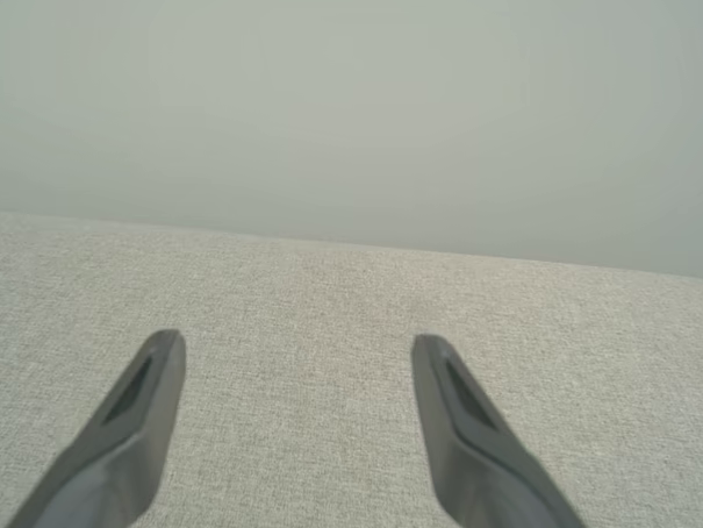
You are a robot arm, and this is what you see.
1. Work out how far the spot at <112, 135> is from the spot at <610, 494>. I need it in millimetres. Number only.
624
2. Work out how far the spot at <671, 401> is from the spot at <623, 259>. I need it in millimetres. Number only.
418
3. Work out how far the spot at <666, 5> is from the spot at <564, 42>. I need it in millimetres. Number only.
91
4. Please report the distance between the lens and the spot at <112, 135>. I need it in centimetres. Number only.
66.6
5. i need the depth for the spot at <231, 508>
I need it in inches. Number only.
9.5
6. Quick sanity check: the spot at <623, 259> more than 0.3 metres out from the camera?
Yes
